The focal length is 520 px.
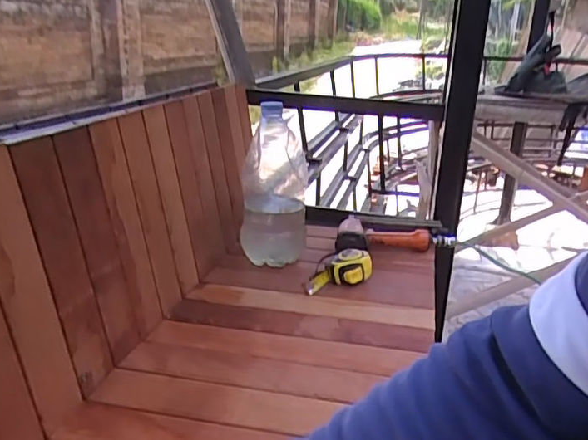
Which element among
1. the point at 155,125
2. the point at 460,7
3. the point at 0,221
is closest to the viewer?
the point at 0,221

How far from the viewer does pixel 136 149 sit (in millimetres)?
795

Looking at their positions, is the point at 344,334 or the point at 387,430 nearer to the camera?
the point at 387,430

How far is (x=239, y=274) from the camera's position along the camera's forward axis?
3.255 ft

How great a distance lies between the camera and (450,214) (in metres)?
1.236

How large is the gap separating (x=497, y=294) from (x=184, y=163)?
1824 mm

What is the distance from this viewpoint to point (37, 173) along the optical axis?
0.602 metres

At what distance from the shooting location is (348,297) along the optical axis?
0.890m

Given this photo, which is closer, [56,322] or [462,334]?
[462,334]

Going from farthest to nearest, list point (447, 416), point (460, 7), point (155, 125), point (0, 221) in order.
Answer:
point (460, 7)
point (155, 125)
point (0, 221)
point (447, 416)

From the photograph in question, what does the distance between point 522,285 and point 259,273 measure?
5.653 feet

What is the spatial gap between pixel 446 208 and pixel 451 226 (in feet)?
0.251

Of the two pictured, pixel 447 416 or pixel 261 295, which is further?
pixel 261 295

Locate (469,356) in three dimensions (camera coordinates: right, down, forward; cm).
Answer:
(11.6, 9.0, 33.8)

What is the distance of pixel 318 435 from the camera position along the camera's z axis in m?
0.350

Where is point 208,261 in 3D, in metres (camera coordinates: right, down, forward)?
(-0.157, 0.078, 0.977)

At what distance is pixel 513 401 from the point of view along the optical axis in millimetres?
317

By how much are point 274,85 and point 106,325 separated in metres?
1.005

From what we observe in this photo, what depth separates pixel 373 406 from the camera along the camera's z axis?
347 millimetres

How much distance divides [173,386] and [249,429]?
0.131 meters

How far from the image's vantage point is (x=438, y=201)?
1.225m

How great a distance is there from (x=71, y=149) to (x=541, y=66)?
7.571 feet

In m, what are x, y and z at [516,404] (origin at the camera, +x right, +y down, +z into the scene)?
(0.138, 0.115, 0.316)
